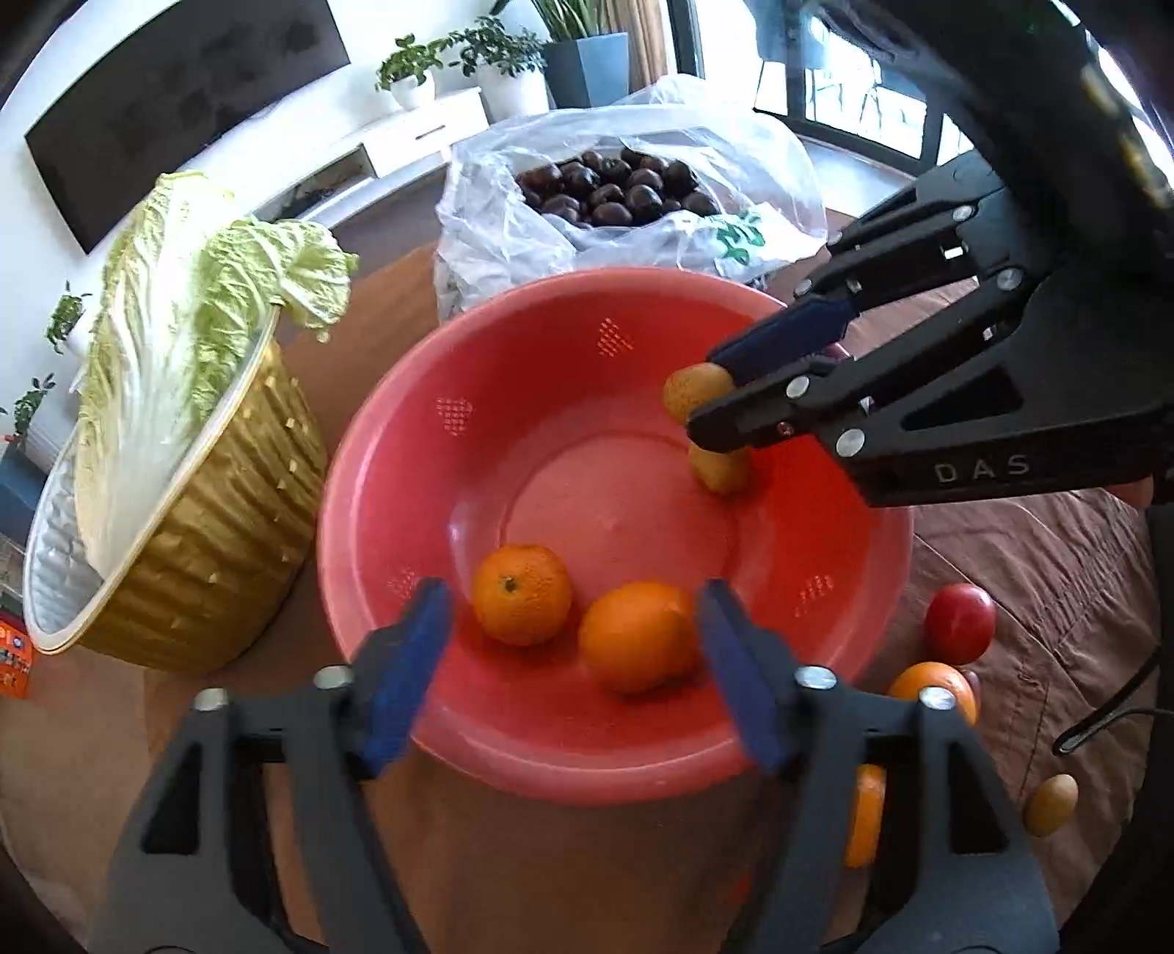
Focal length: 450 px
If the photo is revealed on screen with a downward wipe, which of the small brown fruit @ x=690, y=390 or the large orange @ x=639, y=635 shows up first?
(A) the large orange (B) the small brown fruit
(B) the small brown fruit
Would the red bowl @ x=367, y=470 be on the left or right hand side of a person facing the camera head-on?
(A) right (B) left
(A) right
